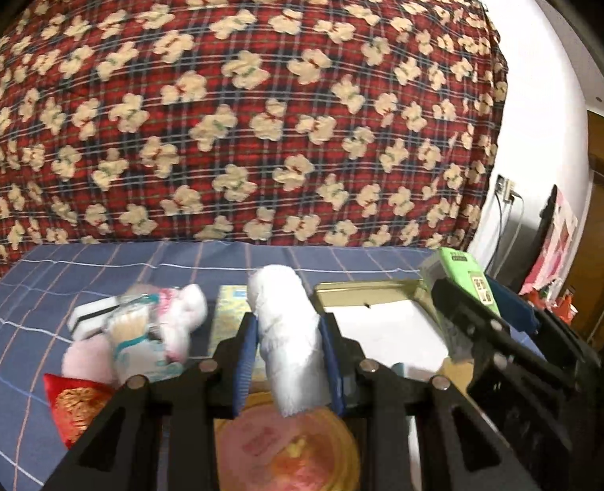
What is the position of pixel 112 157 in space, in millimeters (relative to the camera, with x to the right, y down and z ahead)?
(-329, -161, 309)

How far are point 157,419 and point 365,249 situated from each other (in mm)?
551

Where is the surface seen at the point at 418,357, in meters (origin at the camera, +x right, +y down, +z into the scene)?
(0.150, 0.139, 0.259)

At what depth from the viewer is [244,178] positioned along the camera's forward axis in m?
0.42

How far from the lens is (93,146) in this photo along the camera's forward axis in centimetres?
28.3

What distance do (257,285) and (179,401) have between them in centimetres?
7.5

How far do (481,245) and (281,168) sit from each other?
0.79m

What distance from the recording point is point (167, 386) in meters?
0.07

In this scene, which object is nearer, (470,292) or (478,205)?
(470,292)

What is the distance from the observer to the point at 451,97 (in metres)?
0.45

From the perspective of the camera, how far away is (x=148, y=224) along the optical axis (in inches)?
15.65

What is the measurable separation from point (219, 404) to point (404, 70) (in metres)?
0.61

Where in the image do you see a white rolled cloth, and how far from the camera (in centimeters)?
[286,344], 9.8 centimeters

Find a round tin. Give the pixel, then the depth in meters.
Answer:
(292,459), 0.104 meters

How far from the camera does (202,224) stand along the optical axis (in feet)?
1.43

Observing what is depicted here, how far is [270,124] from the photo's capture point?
38.2 cm

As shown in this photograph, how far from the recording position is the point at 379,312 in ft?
1.09

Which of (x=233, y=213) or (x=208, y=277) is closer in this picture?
(x=208, y=277)

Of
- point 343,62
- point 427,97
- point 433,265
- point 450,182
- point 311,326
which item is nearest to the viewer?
point 311,326
